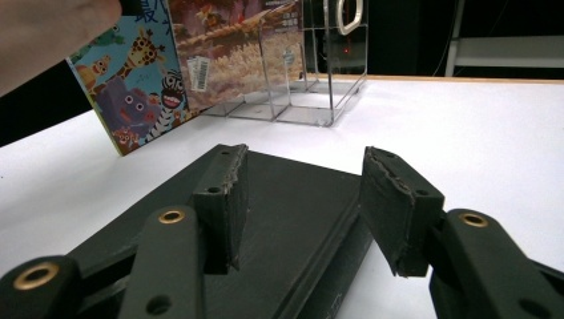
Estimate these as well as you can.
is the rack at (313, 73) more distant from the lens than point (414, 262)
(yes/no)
yes

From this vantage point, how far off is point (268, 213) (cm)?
around 17.7 centimeters

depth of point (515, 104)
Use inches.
around 12.5 inches

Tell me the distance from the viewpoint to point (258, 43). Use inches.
around 15.0 inches

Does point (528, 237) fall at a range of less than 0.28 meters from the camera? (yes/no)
yes

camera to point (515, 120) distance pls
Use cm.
around 29.1 centimeters

